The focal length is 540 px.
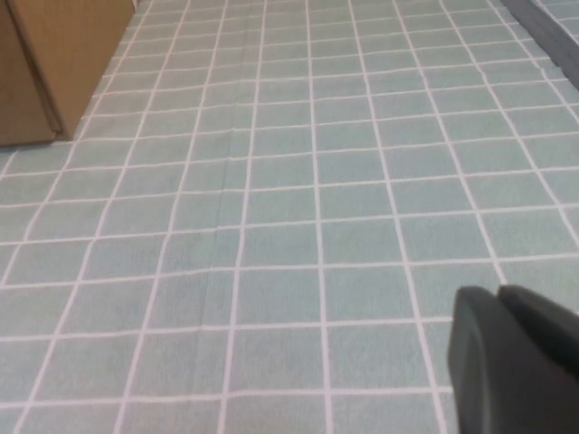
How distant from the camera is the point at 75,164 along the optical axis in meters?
0.421

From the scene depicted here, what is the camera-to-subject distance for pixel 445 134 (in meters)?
0.403

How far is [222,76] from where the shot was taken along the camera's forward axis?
1.681 feet

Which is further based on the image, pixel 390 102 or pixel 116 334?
pixel 390 102

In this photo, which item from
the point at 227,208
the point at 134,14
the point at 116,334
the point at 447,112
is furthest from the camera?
the point at 134,14

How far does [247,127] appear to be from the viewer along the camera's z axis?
438mm

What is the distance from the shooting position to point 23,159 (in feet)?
1.421

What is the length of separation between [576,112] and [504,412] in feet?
1.351

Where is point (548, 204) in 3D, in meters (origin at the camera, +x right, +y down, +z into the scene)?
(0.162, -0.011, 0.335)

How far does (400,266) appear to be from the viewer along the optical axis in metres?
0.307

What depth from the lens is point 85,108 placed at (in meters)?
0.485

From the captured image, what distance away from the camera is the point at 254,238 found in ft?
1.103

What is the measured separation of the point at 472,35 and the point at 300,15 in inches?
7.37

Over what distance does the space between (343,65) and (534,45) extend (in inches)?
6.77

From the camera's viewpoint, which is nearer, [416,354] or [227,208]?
[416,354]

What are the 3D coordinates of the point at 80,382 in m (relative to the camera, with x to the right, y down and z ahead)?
(-0.099, 0.078, 0.269)

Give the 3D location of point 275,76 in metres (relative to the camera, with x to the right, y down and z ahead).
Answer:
(-0.007, -0.135, 0.502)

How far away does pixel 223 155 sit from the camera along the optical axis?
0.410 meters

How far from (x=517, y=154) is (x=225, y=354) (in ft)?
0.799

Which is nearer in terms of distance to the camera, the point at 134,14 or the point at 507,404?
the point at 507,404

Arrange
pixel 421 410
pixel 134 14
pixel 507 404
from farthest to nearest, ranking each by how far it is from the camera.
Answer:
pixel 134 14
pixel 421 410
pixel 507 404

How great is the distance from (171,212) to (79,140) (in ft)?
0.448

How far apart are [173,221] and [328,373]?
0.504 feet
